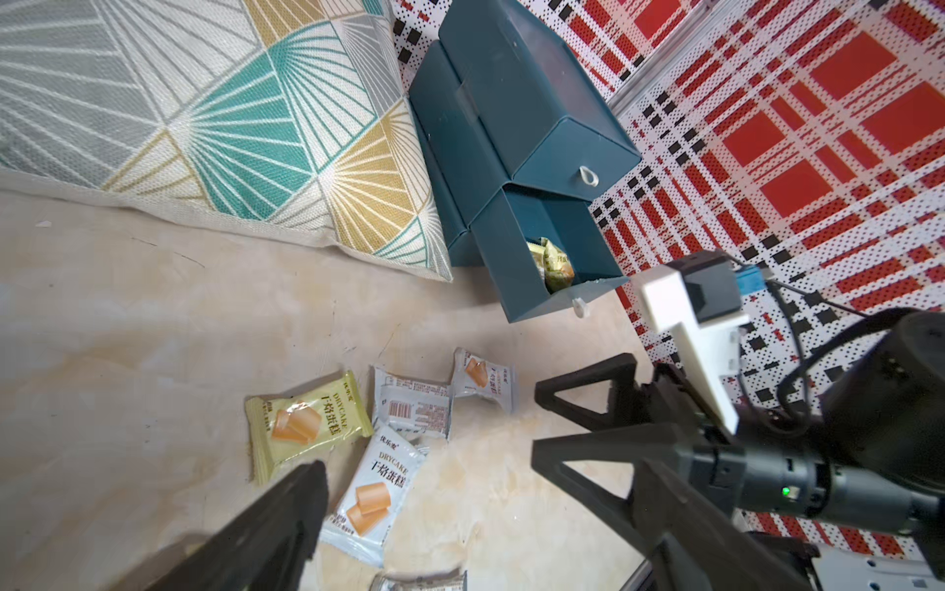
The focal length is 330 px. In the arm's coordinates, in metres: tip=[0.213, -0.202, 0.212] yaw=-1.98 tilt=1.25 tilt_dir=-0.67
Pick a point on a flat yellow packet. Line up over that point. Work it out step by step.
Flat yellow packet: pixel (306, 424)
Spot straight below the gripper: (294, 540)
Error right in the picture ≈ -0.017 m (measured parallel to the ground, though from here the point appears right of the landing spot)
Error up in the picture ≈ 0.064 m
Picture right, in the arm's axes = (cos(yaw), sin(yaw)) = (cos(-1.98), sin(-1.98)) = (-0.398, -0.917)
Picture up, in the arm's axes = (-sin(yaw), cos(yaw)) = (0.917, -0.398)
Move = error right × picture right + error up × picture up = -0.017 × (-0.398, -0.917) + 0.064 × (0.917, -0.398) = (0.065, -0.010) m
Target = tip + move = (0.213, -0.202) + (0.065, -0.010) = (0.278, -0.212) m
Length of the move = √(0.065² + (-0.010)²) = 0.066 m
Lined up to begin with (within 0.02 m)? 0.066 ≥ 0.02, so no
